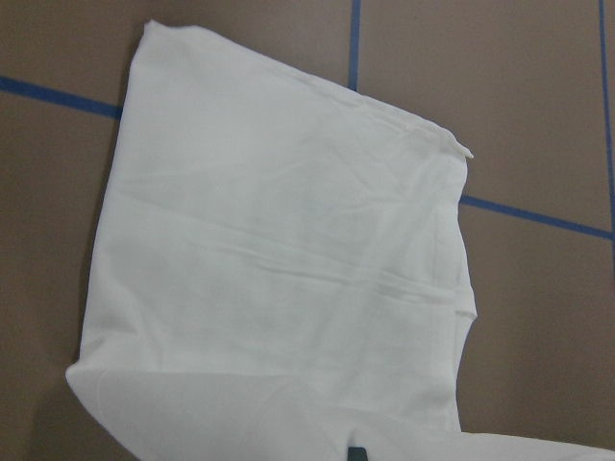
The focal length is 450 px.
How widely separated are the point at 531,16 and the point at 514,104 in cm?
13.4

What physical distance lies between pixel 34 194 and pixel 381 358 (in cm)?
29.9

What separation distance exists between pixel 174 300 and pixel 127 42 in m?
0.203

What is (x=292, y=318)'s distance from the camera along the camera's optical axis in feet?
1.188

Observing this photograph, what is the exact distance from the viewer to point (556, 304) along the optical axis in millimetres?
477

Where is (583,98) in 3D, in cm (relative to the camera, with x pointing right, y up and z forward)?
(34.8, 17.0, 56.2)

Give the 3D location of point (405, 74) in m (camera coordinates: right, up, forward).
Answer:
(0.100, 0.163, 0.458)

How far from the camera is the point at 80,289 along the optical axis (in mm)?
302

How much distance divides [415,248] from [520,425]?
7.84 inches

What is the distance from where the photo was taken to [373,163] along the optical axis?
1.373 ft

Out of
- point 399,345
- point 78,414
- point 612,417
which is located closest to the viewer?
point 78,414

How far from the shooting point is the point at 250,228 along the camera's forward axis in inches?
14.08

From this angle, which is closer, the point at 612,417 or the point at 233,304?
the point at 233,304

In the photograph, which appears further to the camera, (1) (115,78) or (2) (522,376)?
(2) (522,376)

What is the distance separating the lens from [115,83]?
0.338 meters

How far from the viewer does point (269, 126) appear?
1.245 feet

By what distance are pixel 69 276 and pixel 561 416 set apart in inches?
18.46

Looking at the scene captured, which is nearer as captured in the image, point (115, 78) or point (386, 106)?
point (115, 78)

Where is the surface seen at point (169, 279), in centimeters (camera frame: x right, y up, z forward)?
(-10.0, -3.3, 32.5)

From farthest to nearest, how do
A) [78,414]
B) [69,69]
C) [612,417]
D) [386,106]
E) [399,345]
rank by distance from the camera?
[612,417]
[386,106]
[399,345]
[69,69]
[78,414]

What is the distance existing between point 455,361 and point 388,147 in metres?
0.211

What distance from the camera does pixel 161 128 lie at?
34.0cm

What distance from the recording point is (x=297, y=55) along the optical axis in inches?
16.14
